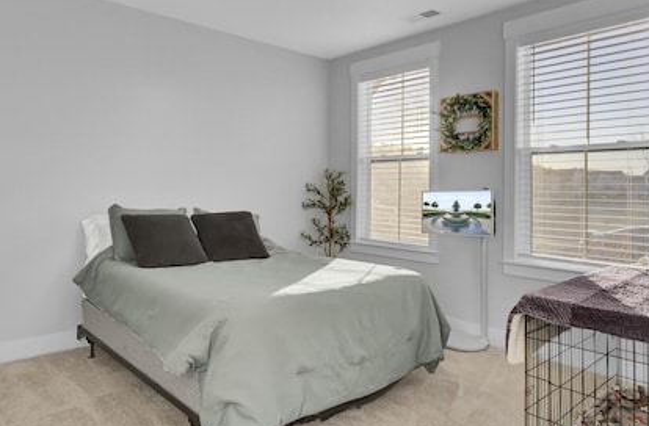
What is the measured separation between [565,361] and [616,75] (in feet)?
6.38

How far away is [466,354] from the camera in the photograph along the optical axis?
3650mm

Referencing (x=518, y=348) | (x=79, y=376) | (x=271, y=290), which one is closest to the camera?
(x=518, y=348)

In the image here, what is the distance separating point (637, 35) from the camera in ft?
10.6

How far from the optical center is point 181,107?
13.3 feet

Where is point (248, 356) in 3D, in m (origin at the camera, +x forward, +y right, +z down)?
(2.13, -0.33, 0.61)

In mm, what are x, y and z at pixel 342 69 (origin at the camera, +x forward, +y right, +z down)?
(5141, 178, -1521)

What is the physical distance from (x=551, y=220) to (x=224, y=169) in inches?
105

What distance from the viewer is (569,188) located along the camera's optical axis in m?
3.59

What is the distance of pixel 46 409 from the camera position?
256 cm

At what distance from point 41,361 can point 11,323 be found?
33 cm

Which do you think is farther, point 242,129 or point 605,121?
point 242,129

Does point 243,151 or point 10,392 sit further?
point 243,151

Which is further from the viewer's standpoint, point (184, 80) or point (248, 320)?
point (184, 80)

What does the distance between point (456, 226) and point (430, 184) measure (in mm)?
666

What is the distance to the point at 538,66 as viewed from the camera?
370 cm

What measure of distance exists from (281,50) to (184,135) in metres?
1.42

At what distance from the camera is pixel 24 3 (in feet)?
10.4

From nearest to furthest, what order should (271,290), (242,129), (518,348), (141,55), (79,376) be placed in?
(518,348)
(271,290)
(79,376)
(141,55)
(242,129)

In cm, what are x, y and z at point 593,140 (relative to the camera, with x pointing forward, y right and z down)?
(345, 180, -50)

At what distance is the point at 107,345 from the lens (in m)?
3.09

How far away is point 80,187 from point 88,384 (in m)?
1.41

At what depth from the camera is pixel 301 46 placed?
4.75 m
